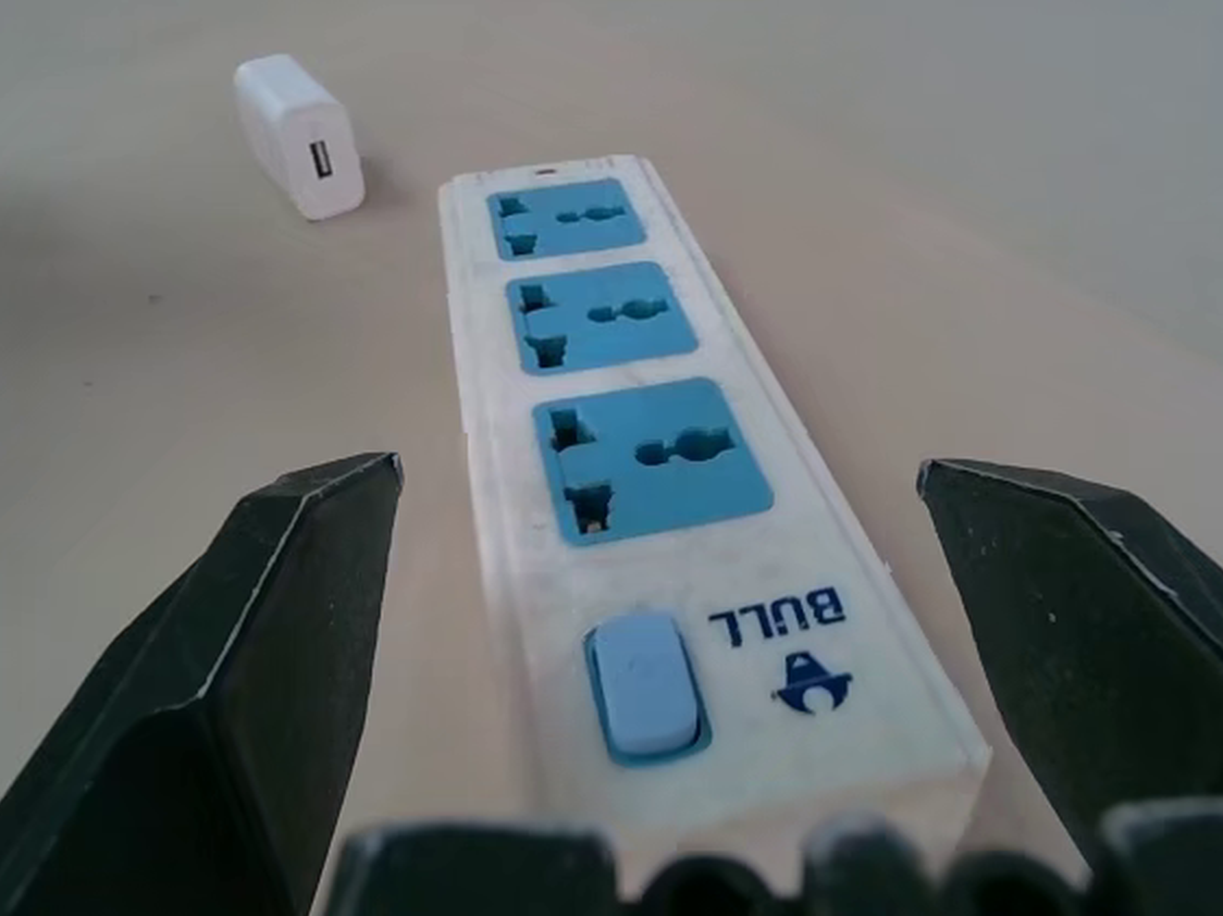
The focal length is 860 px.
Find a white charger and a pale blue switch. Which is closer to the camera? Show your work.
White charger: at (294, 125), depth ≈ 25.6 cm
Pale blue switch: at (643, 682), depth ≈ 10.1 cm
Comparison: 10.1 < 25.6
Closer to the camera: pale blue switch
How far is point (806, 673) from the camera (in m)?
0.109
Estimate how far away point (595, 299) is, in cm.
17.3
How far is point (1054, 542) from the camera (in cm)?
7.8
